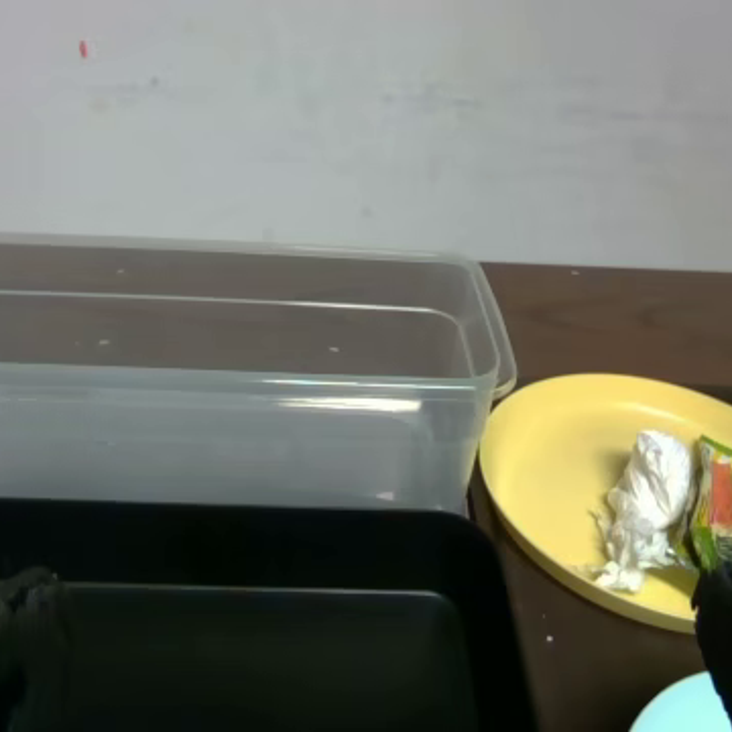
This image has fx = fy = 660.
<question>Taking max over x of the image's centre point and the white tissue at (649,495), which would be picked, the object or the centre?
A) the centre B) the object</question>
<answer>B</answer>
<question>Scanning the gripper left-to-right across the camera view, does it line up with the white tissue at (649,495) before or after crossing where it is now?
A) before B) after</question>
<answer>B</answer>
